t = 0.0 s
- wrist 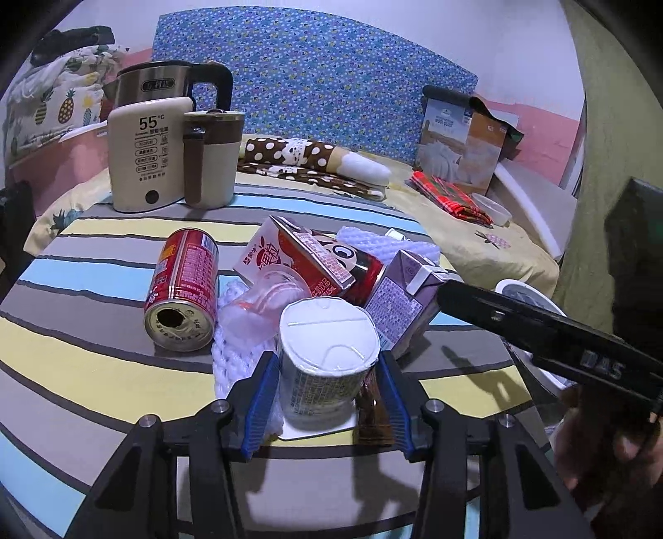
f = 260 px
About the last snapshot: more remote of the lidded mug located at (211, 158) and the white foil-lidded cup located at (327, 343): lidded mug
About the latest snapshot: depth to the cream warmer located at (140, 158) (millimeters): 234
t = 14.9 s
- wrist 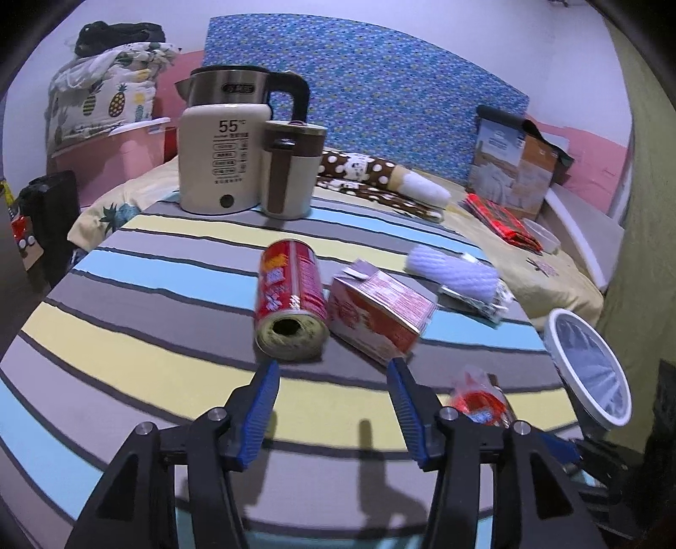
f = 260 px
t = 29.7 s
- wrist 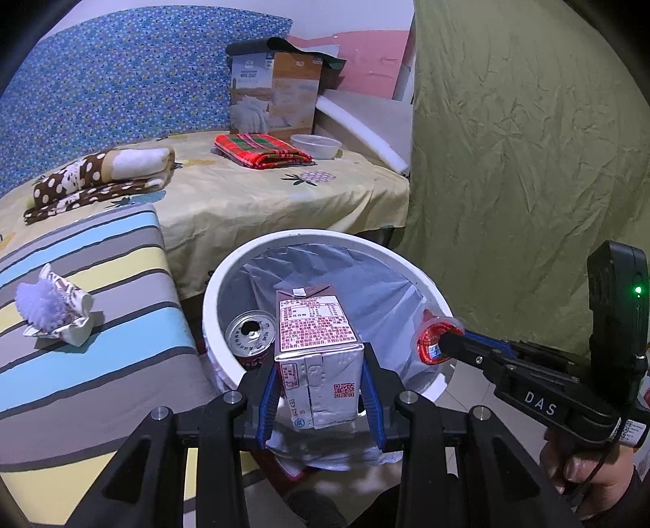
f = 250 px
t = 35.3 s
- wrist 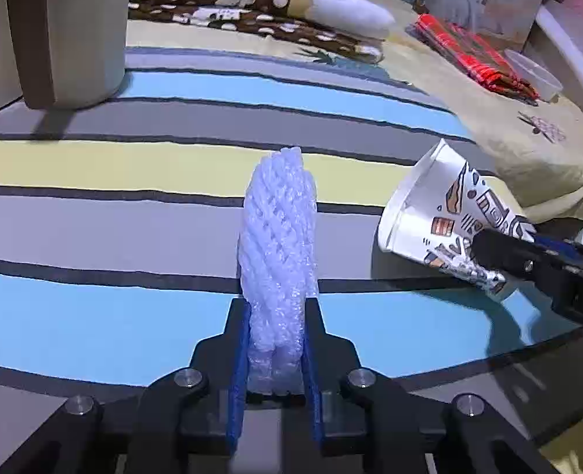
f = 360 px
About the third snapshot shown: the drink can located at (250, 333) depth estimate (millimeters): 199
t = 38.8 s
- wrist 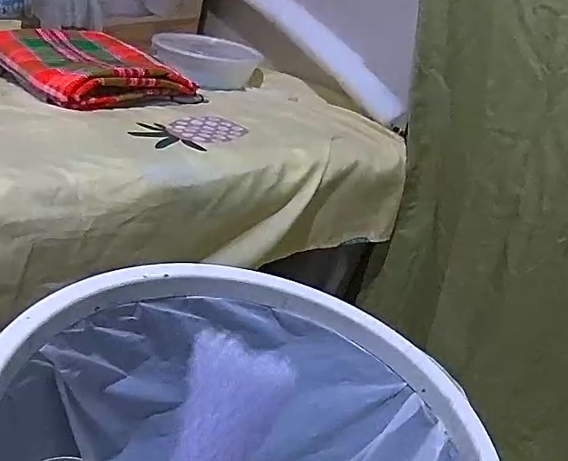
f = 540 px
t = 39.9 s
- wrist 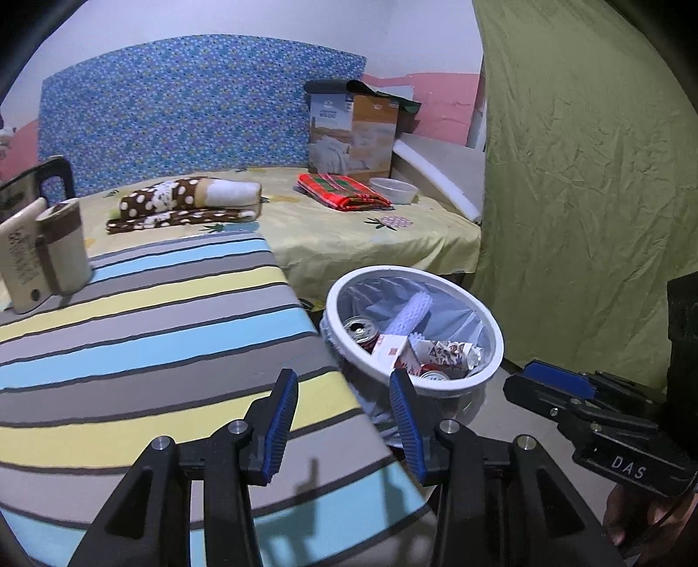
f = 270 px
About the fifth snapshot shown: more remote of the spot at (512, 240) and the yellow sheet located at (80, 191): spot at (512, 240)
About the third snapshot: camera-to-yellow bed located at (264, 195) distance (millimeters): 572
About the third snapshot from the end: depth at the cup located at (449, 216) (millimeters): 176
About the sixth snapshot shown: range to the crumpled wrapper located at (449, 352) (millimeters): 337
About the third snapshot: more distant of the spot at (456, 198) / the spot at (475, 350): spot at (456, 198)
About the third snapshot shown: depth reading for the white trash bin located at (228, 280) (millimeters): 228
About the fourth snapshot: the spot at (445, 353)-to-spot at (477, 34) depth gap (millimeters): 783
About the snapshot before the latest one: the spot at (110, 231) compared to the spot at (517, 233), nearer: spot at (110, 231)
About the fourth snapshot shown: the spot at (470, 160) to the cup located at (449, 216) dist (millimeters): 143
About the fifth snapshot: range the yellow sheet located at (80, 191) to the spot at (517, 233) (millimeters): 695
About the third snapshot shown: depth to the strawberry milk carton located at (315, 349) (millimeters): 99
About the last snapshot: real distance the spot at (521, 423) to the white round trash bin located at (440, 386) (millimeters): 862
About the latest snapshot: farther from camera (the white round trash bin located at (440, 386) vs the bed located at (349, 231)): bed
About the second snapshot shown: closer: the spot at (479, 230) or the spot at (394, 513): spot at (394, 513)
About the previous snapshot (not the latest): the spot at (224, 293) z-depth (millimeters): 303
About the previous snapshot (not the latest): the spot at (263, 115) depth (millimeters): 927
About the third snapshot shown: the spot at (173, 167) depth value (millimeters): 655
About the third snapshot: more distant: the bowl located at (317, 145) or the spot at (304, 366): bowl located at (317, 145)
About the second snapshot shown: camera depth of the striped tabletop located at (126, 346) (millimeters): 147
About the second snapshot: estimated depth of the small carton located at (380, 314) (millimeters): 168
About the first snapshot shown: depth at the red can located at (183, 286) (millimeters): 135
